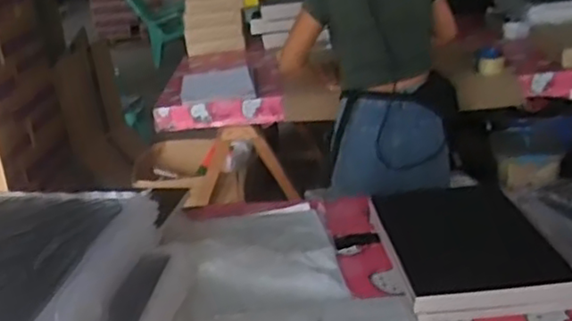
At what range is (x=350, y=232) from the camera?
1424mm

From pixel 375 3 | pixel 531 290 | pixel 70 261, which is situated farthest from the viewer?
pixel 375 3

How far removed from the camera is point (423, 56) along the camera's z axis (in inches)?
80.67

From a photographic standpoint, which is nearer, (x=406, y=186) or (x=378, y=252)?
(x=378, y=252)

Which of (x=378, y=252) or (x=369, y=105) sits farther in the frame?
(x=369, y=105)

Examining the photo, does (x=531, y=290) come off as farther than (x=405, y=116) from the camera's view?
No

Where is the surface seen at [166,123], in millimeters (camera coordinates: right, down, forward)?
(-437, -134, 2467)

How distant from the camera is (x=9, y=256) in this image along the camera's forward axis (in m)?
0.793

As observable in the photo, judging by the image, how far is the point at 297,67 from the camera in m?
2.197

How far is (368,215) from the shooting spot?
143.4 cm

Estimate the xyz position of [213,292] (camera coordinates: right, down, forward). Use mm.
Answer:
(-130, 236, 1204)

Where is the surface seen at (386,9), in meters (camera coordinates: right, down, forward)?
(0.278, -0.420, 1.956)

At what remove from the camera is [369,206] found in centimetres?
143.4

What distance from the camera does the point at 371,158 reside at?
2.104 meters

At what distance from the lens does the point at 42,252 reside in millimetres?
796

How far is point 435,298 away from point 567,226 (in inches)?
13.33

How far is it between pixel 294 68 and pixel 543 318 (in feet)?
4.248

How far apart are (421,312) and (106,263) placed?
521mm

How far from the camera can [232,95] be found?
2443 millimetres

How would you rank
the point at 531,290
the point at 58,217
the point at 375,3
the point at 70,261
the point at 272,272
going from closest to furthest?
the point at 70,261
the point at 58,217
the point at 531,290
the point at 272,272
the point at 375,3

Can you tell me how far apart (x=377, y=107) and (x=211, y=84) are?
73.8 cm

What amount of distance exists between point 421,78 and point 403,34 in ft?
0.548

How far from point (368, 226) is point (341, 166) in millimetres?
808
